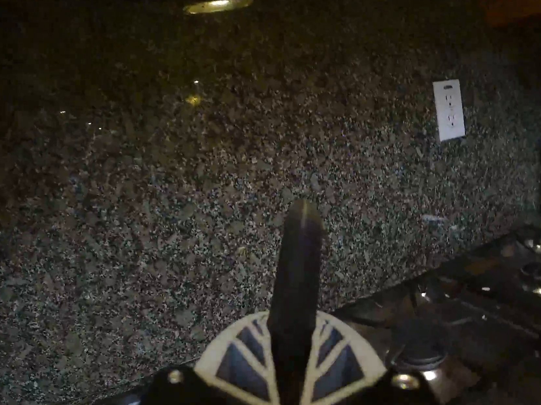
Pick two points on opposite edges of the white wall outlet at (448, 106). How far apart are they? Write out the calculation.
Physical size ≈ 11.2 cm
Opposite edges: (445, 80), (452, 138)
Size in the image = √((452 − 445)² + (138 − 80)²) = 58 px
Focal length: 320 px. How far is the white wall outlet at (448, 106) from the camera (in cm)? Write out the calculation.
Depth = focal length × physical size ÷ size in the image = 320 × 11.2 ÷ 58 = 61.8 cm
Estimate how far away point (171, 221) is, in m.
0.457
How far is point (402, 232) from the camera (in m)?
0.605
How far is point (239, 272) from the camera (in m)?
0.508
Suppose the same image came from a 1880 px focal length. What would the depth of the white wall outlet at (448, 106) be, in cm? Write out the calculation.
Depth = focal length × physical size ÷ size in the image = 1880 × 11.2 ÷ 58 = 363.0 cm
